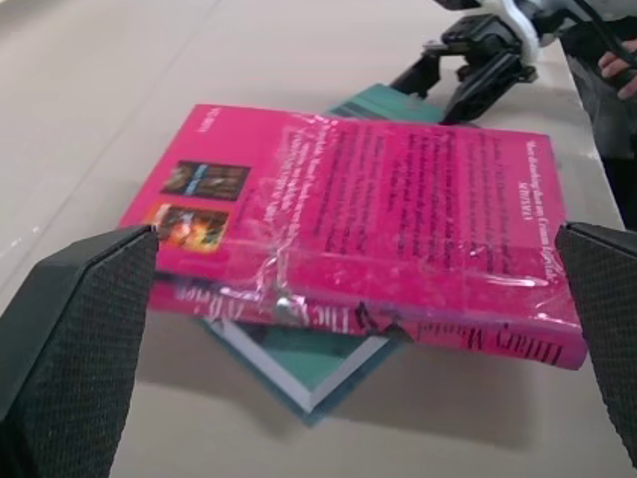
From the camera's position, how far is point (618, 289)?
86 millimetres

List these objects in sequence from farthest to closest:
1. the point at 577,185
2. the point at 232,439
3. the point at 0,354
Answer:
the point at 577,185
the point at 232,439
the point at 0,354

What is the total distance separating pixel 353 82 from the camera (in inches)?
19.76

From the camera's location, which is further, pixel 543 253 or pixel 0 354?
pixel 543 253

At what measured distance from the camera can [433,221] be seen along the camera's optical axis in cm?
29.9

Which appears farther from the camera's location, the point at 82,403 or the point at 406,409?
the point at 406,409

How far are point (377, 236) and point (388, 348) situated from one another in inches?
2.20

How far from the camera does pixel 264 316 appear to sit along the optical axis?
0.891ft

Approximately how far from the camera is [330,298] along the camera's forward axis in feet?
0.87

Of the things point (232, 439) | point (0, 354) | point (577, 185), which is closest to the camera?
point (0, 354)

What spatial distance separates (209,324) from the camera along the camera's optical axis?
303 mm

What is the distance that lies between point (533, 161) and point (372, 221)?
0.346 feet

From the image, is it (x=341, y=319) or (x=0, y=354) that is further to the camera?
(x=341, y=319)

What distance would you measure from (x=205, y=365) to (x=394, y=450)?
0.316ft

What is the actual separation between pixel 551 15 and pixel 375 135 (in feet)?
0.60

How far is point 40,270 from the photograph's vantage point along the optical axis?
0.246ft

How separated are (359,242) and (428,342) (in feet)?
0.19

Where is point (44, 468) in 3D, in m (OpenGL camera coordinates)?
(-0.029, -0.024, -0.062)

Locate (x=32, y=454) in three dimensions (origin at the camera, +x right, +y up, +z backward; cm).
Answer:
(-2.9, -2.2, -6.0)

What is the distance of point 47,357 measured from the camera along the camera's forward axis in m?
0.06

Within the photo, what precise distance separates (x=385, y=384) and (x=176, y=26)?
442mm

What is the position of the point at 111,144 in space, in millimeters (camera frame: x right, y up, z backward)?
(-151, 69, -424)

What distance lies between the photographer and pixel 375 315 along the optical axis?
0.27 metres
